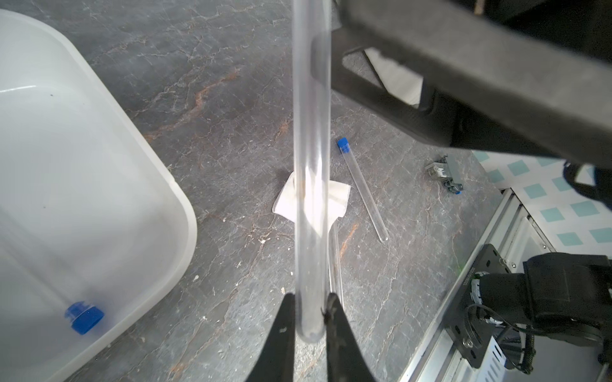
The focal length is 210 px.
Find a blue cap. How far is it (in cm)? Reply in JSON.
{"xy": [83, 313], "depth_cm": 16.1}
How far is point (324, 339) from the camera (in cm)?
23.0
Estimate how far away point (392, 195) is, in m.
0.352
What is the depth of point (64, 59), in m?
0.183
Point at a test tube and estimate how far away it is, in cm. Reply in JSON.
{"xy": [343, 144], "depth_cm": 33.3}
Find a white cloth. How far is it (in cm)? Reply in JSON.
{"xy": [285, 204], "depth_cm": 26.7}
